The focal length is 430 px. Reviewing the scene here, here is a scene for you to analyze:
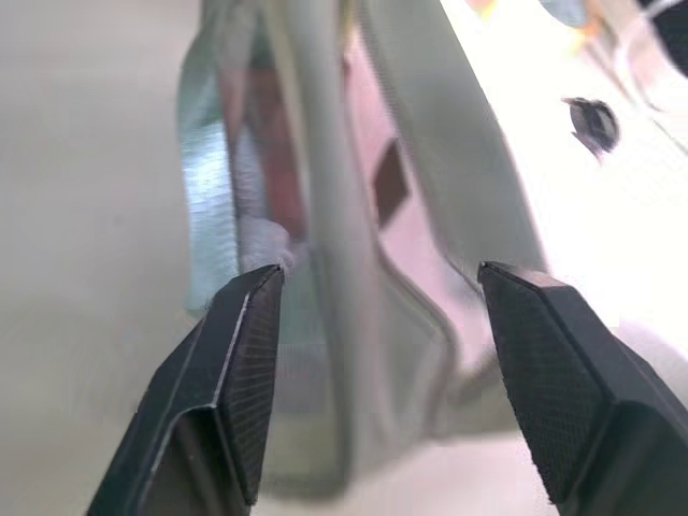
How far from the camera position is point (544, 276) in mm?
82

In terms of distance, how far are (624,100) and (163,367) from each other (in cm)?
59.1

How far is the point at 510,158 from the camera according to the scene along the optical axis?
12.1 centimetres

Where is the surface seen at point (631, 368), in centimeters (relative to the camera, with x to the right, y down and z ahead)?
(4.2, 1.6, 6.0)

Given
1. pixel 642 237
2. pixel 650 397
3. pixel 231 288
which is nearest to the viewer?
pixel 650 397

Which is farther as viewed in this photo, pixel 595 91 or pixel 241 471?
pixel 595 91

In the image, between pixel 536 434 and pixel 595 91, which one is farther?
pixel 595 91

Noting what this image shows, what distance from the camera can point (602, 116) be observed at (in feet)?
1.514

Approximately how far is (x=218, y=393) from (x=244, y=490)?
2.1 cm

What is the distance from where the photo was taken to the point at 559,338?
0.218 feet

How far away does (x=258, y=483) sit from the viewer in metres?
0.074

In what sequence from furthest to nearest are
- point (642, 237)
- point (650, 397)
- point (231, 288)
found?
point (642, 237)
point (231, 288)
point (650, 397)

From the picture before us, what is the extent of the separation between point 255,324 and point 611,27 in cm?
58.4

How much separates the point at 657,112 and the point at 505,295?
0.575 m

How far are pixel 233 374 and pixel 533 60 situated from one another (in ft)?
1.660

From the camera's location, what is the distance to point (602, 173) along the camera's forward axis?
16.80 inches

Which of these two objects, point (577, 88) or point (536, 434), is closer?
point (536, 434)

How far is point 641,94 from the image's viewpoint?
0.488 metres

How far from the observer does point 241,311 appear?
7.3 centimetres

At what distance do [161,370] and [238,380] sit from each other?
0.012 m

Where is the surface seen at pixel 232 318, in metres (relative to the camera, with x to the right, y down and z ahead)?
(-0.018, 0.010, 0.071)

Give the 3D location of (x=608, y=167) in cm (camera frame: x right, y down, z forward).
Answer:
(27.9, -9.3, 43.5)

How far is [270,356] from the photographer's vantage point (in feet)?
0.268
